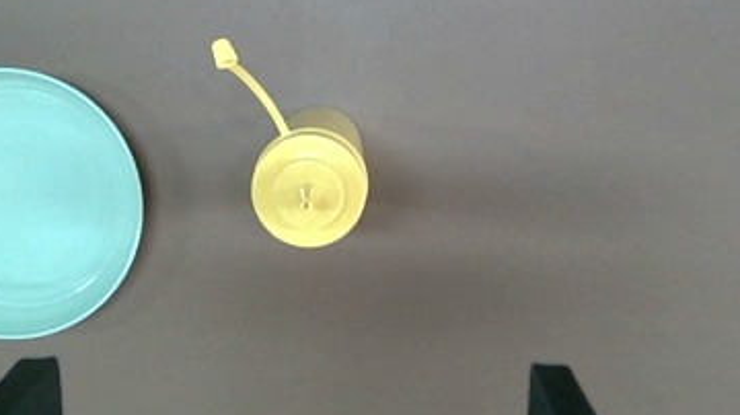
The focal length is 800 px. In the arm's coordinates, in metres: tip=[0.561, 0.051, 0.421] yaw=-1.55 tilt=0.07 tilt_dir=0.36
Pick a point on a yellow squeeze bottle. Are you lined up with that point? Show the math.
Yellow squeeze bottle: pixel (307, 194)
Where the gripper would land: (341, 185)
Offset right in the image ≈ -0.018 m
Offset up in the image ≈ -0.004 m
Image right, in the arm's axes = (cos(yaw), sin(yaw)) = (cos(-1.55), sin(-1.55)) = (0.021, -1.000)
Image up, in the arm's axes = (-sin(yaw), cos(yaw)) = (1.000, 0.021)
Move = offset right × image right + offset up × image up = -0.018 × (0.021, -1.000) + (-0.004) × (1.000, 0.021) = (-0.004, 0.018) m
New position = tip + move = (0.561, 0.051) + (-0.004, 0.018) = (0.557, 0.069) m
Length of the move = √((-0.004)² + 0.018²) = 0.018 m
Lined up (within 0.02 m)? 0.018 < 0.02, so yes
